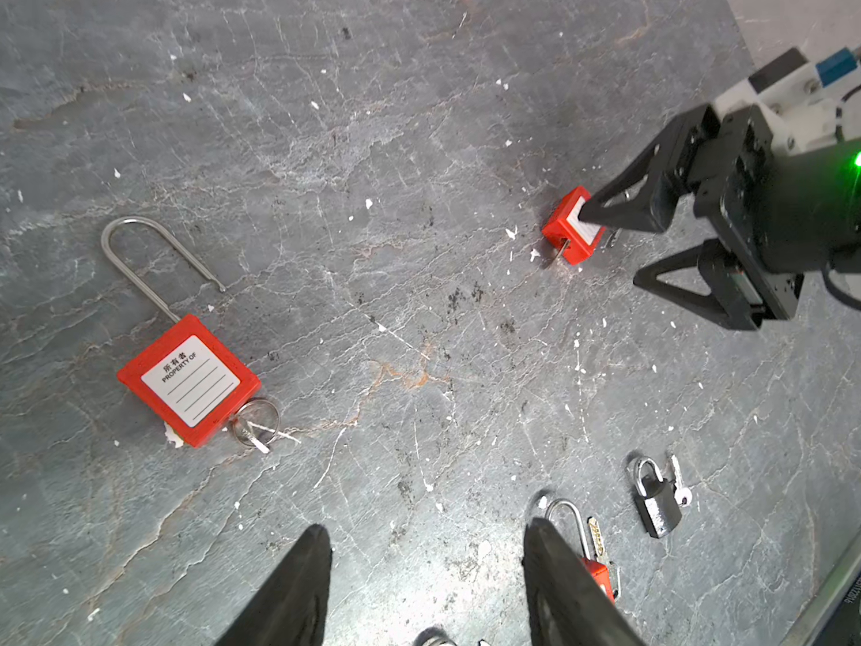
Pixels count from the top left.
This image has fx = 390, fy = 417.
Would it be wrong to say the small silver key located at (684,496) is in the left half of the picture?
yes
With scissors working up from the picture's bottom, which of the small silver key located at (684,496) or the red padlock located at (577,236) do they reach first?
the small silver key
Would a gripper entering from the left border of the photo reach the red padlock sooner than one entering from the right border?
no
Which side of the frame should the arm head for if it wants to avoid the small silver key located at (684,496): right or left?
left
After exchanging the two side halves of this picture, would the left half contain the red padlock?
yes
